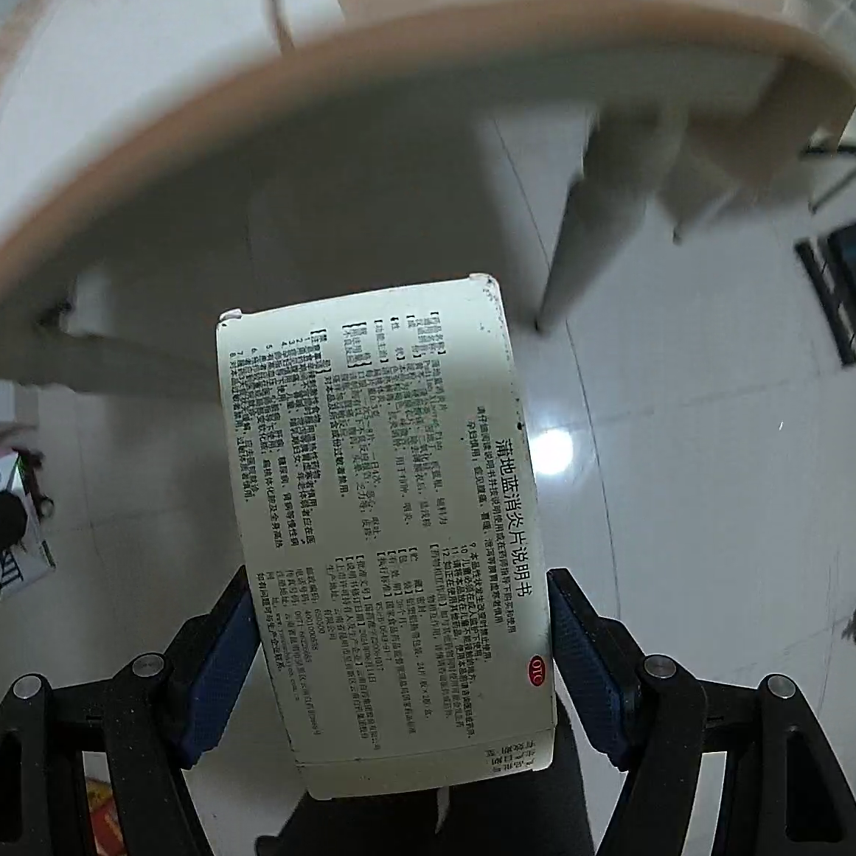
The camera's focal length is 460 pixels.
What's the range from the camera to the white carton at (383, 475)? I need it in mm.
109 millimeters
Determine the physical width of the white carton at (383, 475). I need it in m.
0.073 meters
